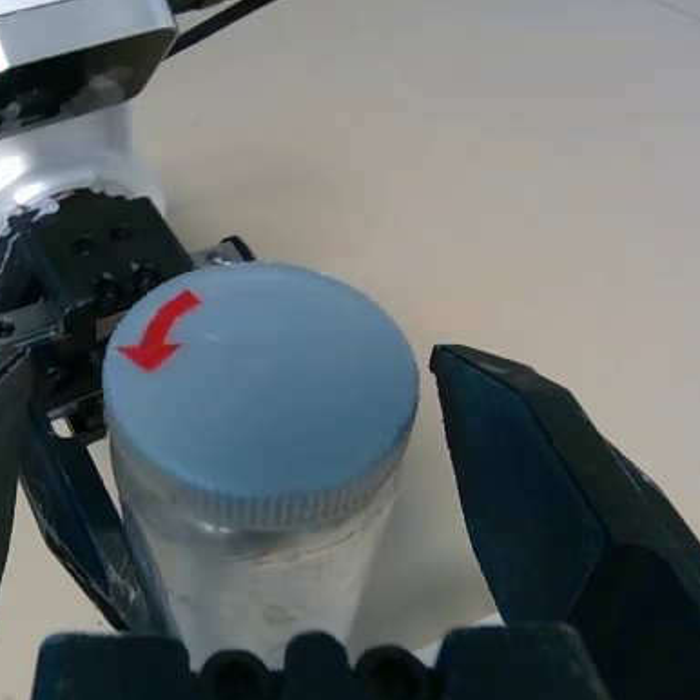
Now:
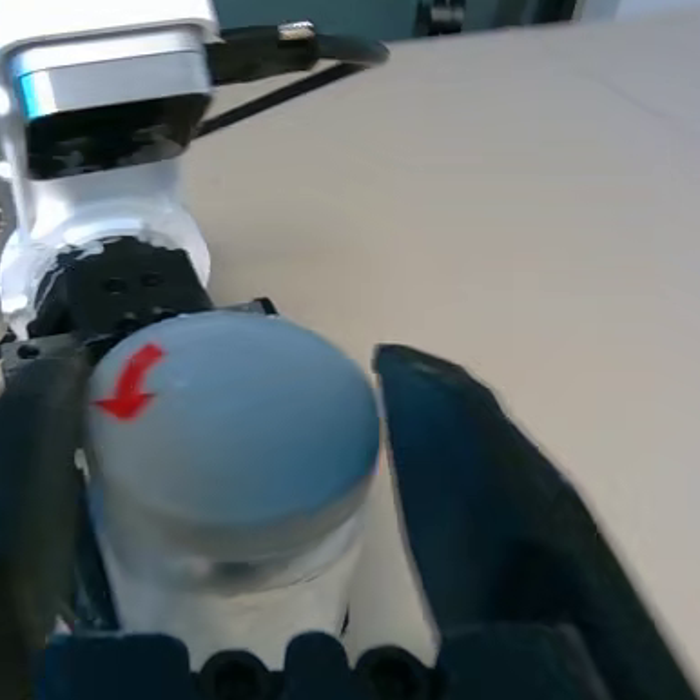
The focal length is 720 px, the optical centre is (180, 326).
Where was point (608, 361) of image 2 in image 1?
[607, 258]
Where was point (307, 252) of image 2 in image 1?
[282, 185]
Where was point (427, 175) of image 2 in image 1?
[405, 89]
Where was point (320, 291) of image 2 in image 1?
[297, 222]
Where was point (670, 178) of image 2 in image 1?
[668, 58]
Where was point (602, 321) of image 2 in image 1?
[600, 217]
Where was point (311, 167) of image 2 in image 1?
[283, 97]
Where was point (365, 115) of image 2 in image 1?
[338, 36]
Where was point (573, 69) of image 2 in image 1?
out of view
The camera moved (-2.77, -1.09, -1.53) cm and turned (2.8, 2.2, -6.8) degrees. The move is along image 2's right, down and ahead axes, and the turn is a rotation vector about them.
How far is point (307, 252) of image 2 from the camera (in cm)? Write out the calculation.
Same point in image 1: (282, 185)
Lens distortion: small
With the camera's turn undone = (282, 185) rotated by (-2.8, -2.2, 6.8) degrees = (267, 233)
Shift in x = 267 - 307 = -40 px
Pixels from centre = 267 - 180 = 87 px
Depth = (focal length * move right - pixels from centre * move ahead) / shift = (720 * (-2.77) - 87 * (-1.53)) / (-40) = (-1994.4 - (-133.11)) / (-40) = -1861.29 / (-40) = 46.5 cm
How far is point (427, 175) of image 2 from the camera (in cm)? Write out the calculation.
Same point in image 1: (405, 89)
Lens distortion: small
With the camera's turn undone = (405, 89) rotated by (-2.8, -2.2, 6.8) degrees = (396, 156)
Shift in x = 396 - 427 = -31 px
Pixels from centre = 396 - 180 = 216 px
Depth = (focal length * move right - pixels from centre * move ahead) / shift = (720 * (-2.77) - 216 * (-1.53)) / (-31) = (-1994.4 - (-330.48)) / (-31) = -1663.92 / (-31) = 53.7 cm
